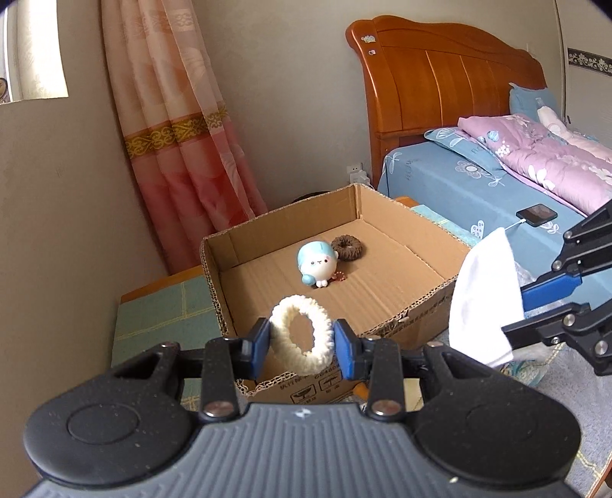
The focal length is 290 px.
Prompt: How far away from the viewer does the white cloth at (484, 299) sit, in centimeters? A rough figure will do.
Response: 12

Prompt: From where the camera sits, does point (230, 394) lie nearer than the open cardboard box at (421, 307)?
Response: Yes

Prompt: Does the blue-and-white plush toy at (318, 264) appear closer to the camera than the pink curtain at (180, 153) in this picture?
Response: Yes

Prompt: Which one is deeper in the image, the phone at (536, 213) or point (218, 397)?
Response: phone at (536, 213)

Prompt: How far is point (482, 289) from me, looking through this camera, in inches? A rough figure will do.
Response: 5

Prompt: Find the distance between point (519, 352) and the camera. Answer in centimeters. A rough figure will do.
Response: 11

